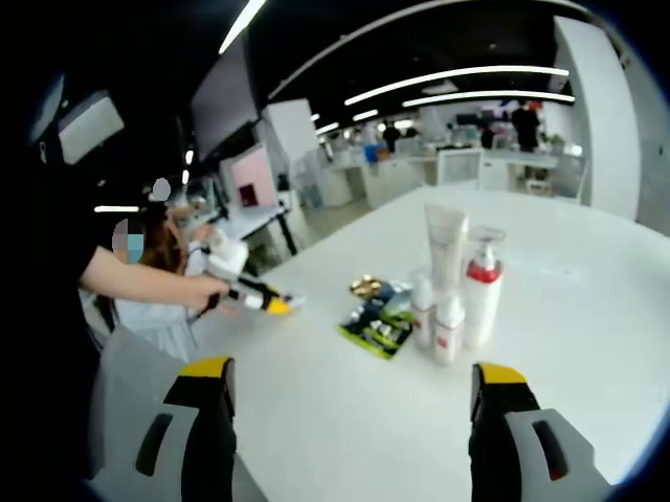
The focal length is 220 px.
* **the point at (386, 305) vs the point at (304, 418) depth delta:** 0.154 m
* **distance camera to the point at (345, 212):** 3.502 m
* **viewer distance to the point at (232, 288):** 0.360 m
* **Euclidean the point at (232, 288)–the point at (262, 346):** 0.120 m
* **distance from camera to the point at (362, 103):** 4.520 m
